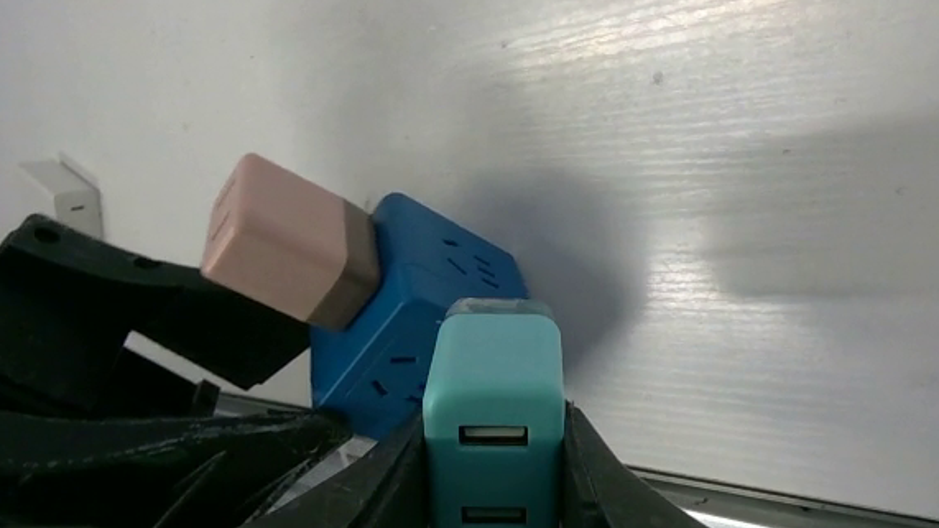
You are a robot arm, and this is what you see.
1. To get the teal USB charger plug at pixel (495, 402) over to the pink charger at pixel (290, 245), would it have to go right or left in the image? Format: JSON
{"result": "left"}
2. The teal USB charger plug at pixel (495, 402) is fixed. To meet it, should the blue socket cube at pixel (370, 365) go farther from the camera or closer to the camera? Reply with one of those two words. Format: JSON
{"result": "closer"}
3. Is the pink charger at pixel (290, 245) over 10 cm wide? Format: JSON
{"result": false}
4. In this wrist-camera image, is the pink charger at pixel (290, 245) farther from the camera than the teal USB charger plug at pixel (495, 402) or closer to it? Format: JSON
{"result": "farther"}
5. In the image, is the pink charger at pixel (290, 245) down or up with respect to the blue socket cube at pixel (370, 365)? Format: JSON
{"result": "up"}
